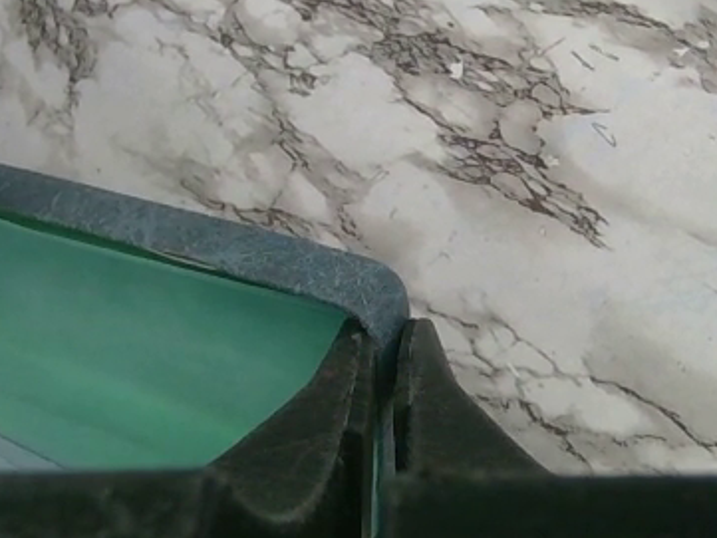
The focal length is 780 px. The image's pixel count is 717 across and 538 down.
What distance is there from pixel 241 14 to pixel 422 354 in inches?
9.38

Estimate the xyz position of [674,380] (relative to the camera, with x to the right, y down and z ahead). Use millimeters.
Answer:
(91, 32, 218)

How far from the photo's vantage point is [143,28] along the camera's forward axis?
1.056ft

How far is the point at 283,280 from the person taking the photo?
140 mm

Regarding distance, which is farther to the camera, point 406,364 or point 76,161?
point 76,161

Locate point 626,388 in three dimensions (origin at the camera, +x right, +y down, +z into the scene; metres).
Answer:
(0.077, 0.034, 0.219)

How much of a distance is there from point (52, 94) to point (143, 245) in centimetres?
18.8

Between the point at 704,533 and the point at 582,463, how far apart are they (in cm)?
18.9

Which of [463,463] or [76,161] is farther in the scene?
[76,161]

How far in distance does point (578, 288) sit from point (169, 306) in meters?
0.129

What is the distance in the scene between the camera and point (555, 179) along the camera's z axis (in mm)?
259

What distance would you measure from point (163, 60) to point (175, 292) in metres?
0.177

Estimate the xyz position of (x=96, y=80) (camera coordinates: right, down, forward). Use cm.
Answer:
(-10.1, -7.4, 30.9)

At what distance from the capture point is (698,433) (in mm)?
209

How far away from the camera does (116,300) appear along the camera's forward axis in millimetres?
172

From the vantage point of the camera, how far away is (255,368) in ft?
0.540

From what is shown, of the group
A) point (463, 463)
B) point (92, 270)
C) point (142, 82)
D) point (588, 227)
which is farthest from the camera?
point (142, 82)

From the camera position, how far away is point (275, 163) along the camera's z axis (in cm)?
27.7

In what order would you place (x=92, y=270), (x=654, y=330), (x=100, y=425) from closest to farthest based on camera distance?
(x=92, y=270) < (x=100, y=425) < (x=654, y=330)

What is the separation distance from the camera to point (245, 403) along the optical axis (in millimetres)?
172

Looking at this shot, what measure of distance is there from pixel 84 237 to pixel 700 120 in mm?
211

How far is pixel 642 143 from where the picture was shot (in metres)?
0.263
